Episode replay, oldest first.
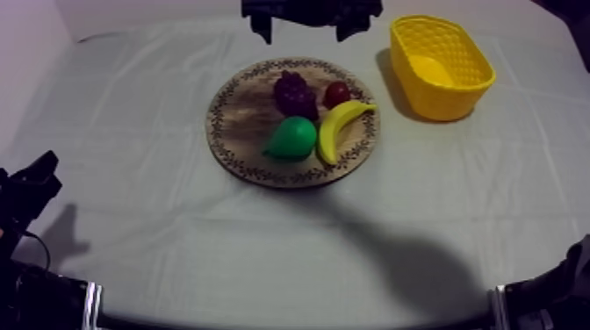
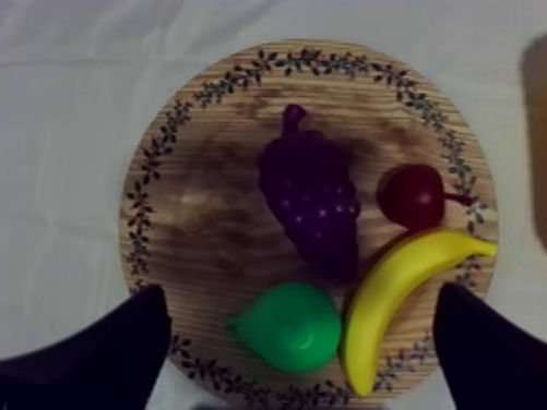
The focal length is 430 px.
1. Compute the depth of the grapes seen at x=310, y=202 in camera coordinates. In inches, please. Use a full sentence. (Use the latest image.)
The grapes seen at x=310, y=202 appear at a camera distance of 11.1 in.
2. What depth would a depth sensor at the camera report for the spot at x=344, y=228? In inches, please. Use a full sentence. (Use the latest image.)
Along the camera's viewing axis, the spot at x=344, y=228 is 11.2 in out.
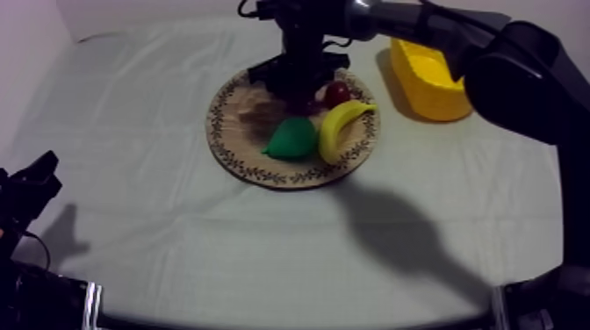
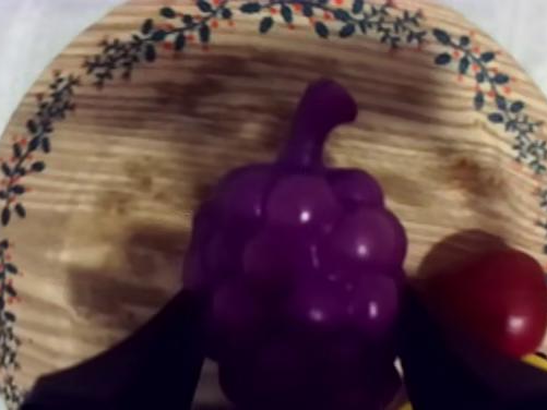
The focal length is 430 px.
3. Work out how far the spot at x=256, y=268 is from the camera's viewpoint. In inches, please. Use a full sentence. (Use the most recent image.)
The spot at x=256, y=268 appears at a camera distance of 4.1 in.
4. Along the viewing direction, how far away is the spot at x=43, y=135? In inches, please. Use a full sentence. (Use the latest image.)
The spot at x=43, y=135 lies at roughly 6.7 in from the camera.
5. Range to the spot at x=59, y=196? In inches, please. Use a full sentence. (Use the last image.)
The spot at x=59, y=196 has a depth from the camera of 6.8 in.
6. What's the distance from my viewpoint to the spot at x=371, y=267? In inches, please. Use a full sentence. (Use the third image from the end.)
The picture puts the spot at x=371, y=267 at a depth of 11.5 in.
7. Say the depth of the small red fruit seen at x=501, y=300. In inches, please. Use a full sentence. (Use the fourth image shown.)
The z-distance from the camera to the small red fruit seen at x=501, y=300 is 4.9 in.
